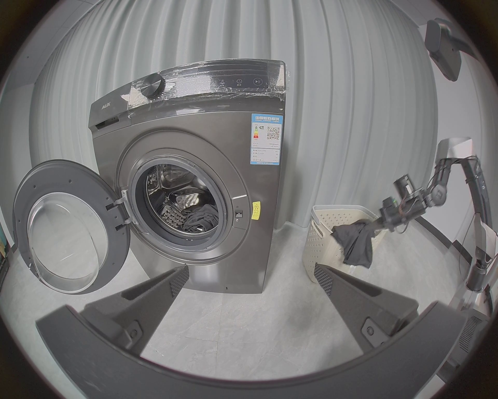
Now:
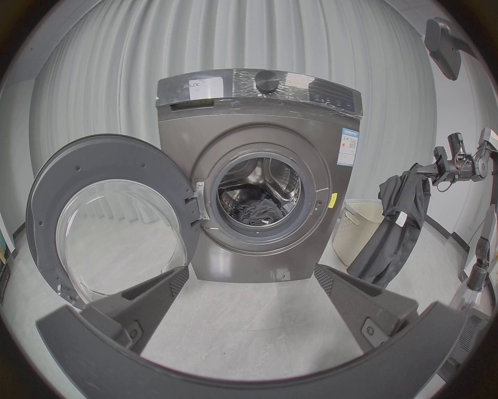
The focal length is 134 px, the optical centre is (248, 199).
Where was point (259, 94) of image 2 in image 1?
[146, 100]
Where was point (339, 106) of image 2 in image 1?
[240, 86]
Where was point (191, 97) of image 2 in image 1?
[106, 116]
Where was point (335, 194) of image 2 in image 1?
[258, 203]
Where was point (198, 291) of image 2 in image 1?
hidden
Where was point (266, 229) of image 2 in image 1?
[198, 237]
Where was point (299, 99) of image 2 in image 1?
[185, 93]
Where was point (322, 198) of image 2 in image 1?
[241, 207]
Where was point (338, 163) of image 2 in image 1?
[253, 162]
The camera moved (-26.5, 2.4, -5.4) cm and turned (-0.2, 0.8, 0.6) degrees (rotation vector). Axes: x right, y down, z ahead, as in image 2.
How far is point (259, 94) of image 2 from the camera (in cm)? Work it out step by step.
Match in image 1: (146, 100)
Lens distortion: too large to triangulate
Estimated depth ~ 26.9 cm
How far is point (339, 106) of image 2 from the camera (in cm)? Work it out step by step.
Match in image 1: (240, 86)
Lens distortion: too large to triangulate
Estimated depth ~ 27.2 cm
